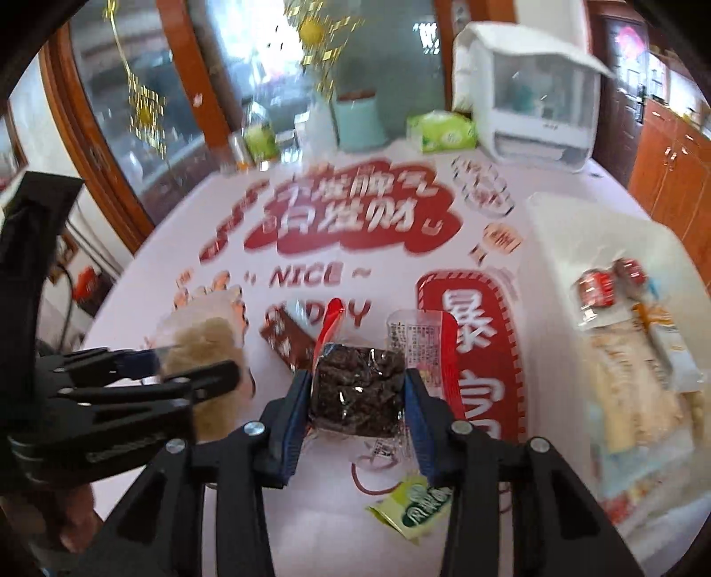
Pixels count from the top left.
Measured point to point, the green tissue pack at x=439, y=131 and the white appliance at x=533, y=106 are 7.8 inches apart.
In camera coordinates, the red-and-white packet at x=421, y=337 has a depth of 5.0 inches.
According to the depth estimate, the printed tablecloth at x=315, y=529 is 5.8 inches from the camera.
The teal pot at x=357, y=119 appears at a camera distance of 18.1 inches.
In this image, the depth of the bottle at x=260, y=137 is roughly 20.4 inches.
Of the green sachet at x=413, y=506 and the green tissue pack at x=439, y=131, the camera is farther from the green tissue pack.
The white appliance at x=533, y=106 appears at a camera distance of 11.9 inches.
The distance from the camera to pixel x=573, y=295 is 8.7 inches.
